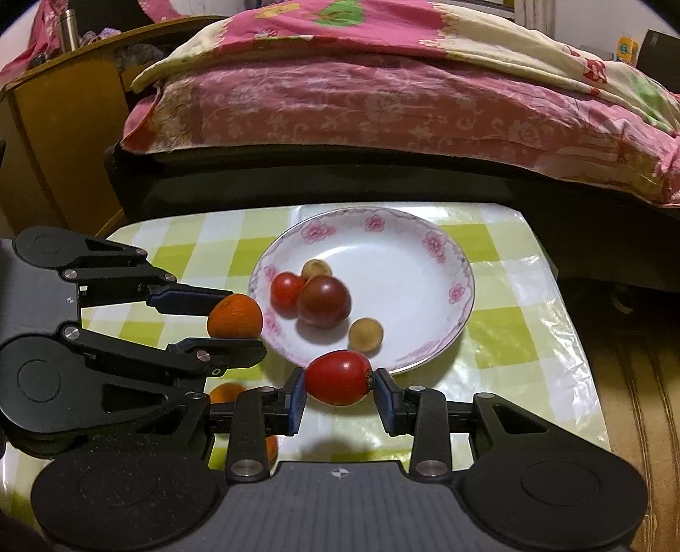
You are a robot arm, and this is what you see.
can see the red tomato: yes
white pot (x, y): not visible
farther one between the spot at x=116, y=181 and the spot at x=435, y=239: the spot at x=116, y=181
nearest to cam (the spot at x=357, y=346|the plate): the spot at x=357, y=346
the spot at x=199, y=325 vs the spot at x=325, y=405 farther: the spot at x=199, y=325
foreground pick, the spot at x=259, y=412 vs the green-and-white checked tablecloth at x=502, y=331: the spot at x=259, y=412
